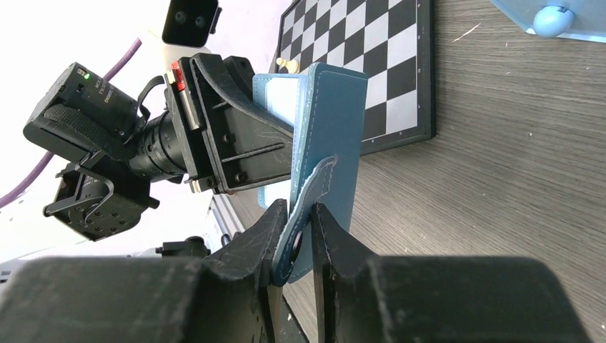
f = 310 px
(1) does the gripper need to shift left to line up with the card holder located at (336,128)
Format: JSON
Solution: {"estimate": false}
(2) Distance of the card holder located at (336,128) from the lens in metres? Format: JSON
Solution: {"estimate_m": 0.138}
